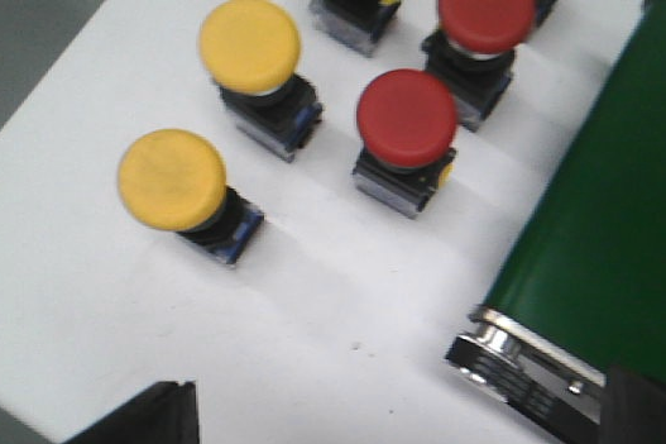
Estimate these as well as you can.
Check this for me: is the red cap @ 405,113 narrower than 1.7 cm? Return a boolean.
False
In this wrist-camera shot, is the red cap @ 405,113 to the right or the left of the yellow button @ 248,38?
Right
